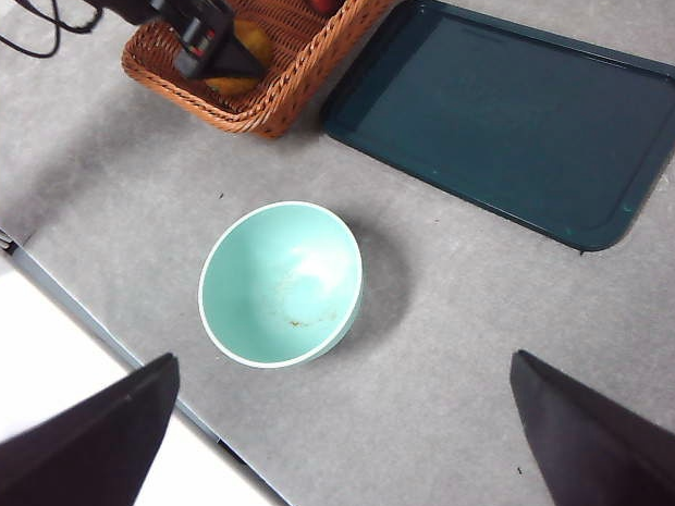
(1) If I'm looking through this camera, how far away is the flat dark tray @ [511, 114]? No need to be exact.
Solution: 39cm
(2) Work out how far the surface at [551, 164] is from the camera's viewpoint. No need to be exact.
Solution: 37cm
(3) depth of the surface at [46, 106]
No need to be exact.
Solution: 57cm
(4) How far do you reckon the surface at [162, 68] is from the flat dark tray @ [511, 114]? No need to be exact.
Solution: 34cm
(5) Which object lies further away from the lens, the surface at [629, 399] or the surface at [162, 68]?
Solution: The surface at [162, 68]
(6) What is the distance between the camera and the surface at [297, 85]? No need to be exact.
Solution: 40cm
